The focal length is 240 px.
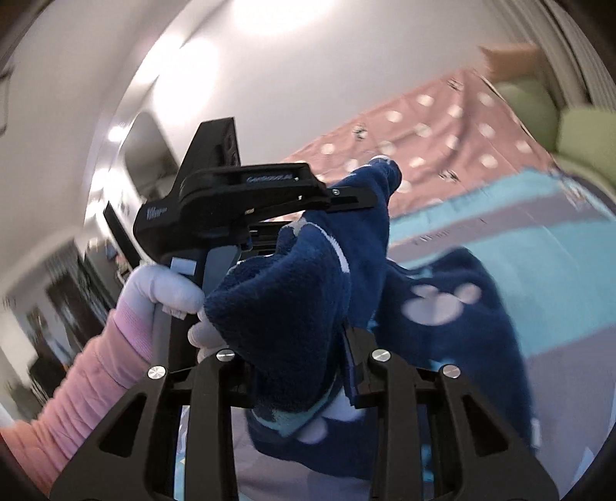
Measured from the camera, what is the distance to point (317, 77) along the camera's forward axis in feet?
3.766

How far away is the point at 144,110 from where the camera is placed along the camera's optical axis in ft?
5.850

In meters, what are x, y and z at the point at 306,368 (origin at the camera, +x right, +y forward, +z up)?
(0.001, 0.093, -0.051)

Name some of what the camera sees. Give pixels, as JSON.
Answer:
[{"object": "pink sleeve", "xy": [77, 385]}]

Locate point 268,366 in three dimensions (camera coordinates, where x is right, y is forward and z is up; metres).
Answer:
(-0.014, 0.085, -0.046)

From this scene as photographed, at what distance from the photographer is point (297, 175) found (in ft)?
0.462

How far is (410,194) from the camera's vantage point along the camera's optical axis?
808mm

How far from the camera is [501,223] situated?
35.6 centimetres

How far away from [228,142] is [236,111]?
5.298ft

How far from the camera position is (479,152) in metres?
0.728

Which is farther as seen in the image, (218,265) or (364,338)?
(218,265)

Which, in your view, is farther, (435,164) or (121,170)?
(121,170)

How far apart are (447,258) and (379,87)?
1.178m

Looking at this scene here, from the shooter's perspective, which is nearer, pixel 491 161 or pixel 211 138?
pixel 211 138

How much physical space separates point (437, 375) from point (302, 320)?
5.6 centimetres

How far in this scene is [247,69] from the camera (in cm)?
126.9

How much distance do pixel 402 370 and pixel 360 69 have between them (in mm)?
1471

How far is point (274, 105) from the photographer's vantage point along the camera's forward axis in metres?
1.331
